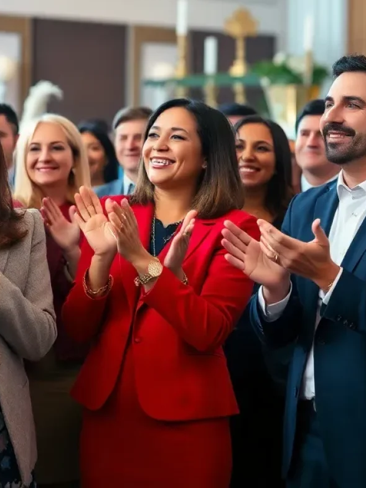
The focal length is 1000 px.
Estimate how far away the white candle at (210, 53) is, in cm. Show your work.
Edge pixels: (211, 35), (210, 76)
Real size: about 37.1 cm
Apparent size = sqrt((211 - 210)^2 + (76 - 35)^2) = 41 px
Distance = focal length * real size / apparent size = 1000 * 37.1 / 41 = 904.9 cm
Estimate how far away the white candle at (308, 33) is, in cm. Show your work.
Edge pixels: (309, 14), (307, 52)
Real size: about 33.0 cm
Apparent size = sqrt((309 - 307)^2 + (52 - 14)^2) = 38 px
Distance = focal length * real size / apparent size = 1000 * 33.0 / 38 = 868.4 cm
